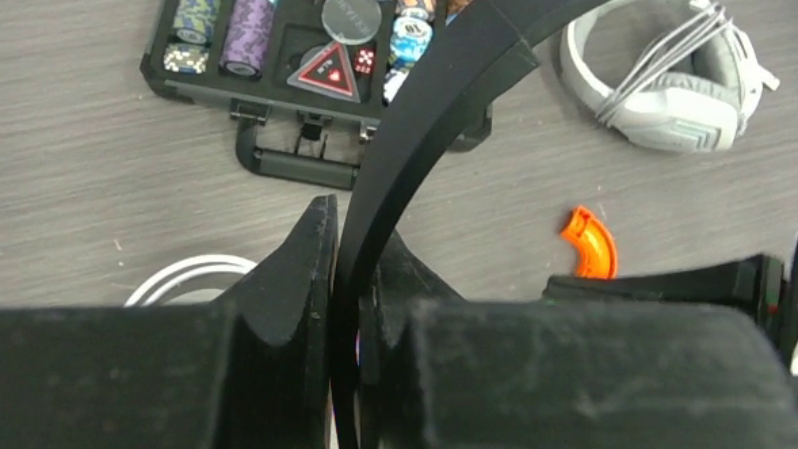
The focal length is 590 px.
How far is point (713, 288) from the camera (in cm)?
32.6
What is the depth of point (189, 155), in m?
0.57
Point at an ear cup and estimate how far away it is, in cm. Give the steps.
Location: (672, 80)
Edge pixels: (656, 79), (739, 98)
Apparent span = sqrt((739 - 656)^2 + (98 - 79)^2) = 85 px
Actual span ≈ 8.2 cm
Distance from the camera = focal length * actual span / apparent span = 590 * 8.2 / 85 = 56.9 cm
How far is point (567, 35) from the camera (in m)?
0.62
